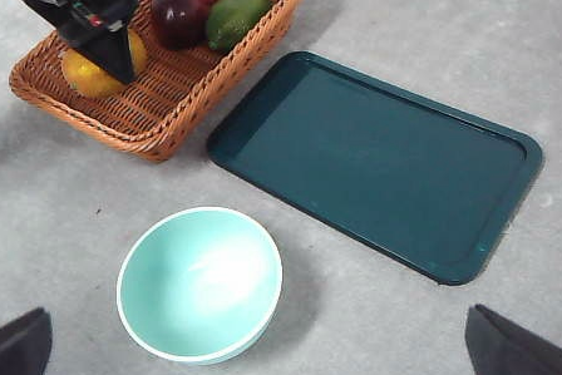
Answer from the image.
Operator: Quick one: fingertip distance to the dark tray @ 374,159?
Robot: 39.9 centimeters
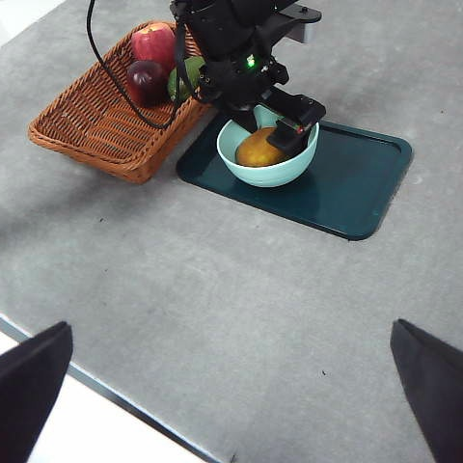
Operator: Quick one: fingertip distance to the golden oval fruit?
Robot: 40.8 centimeters
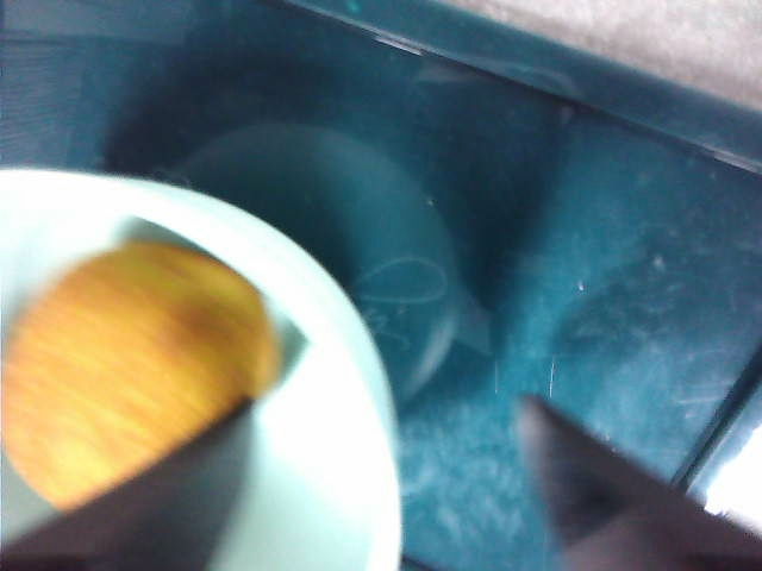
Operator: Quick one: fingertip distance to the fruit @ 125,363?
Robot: 5.8 centimeters
